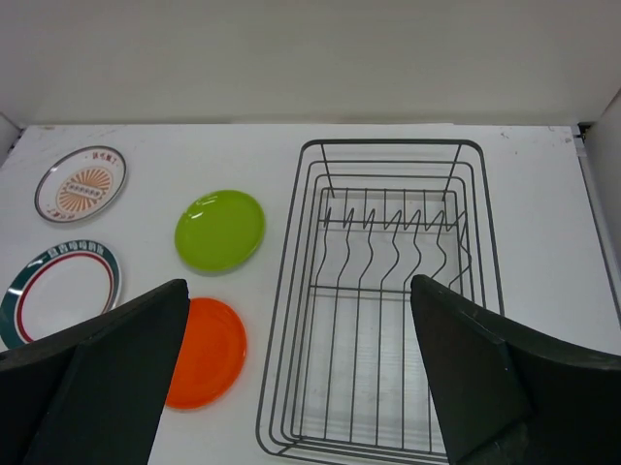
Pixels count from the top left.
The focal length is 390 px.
Q: camera to the dish rack seen at (x=388, y=368) distance pls
A: Approximately 492mm.
Q: In terms of distance to the camera, which is greater: point (x=85, y=371) or point (x=582, y=205)?
A: Point (x=582, y=205) is more distant.
Q: For this image, determine the depth of point (x=301, y=437).
A: Depth: 470mm.
Q: Is the gap between the camera and point (x=293, y=419) smaller than 200mm? (Y/N)
A: N
Q: So which is further, point (x=273, y=313) or point (x=523, y=145)?
A: I'd go with point (x=523, y=145).
